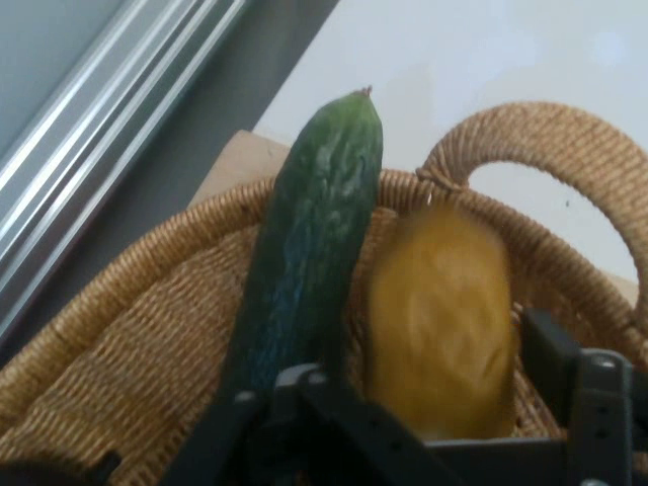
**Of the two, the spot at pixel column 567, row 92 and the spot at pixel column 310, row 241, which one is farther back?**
The spot at pixel column 567, row 92.

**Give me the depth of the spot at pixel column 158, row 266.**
Roughly 10.7 inches.

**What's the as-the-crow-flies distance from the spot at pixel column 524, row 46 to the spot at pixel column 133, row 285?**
Roughly 9.9 inches.

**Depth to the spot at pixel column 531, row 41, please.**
Roughly 13.9 inches.

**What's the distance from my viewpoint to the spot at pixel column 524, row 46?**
Roughly 13.9 inches.

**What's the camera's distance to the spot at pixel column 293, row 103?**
Roughly 14.6 inches.

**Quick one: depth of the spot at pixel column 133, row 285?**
Roughly 10.6 inches.

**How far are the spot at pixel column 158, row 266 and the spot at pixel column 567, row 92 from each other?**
Roughly 9.3 inches.

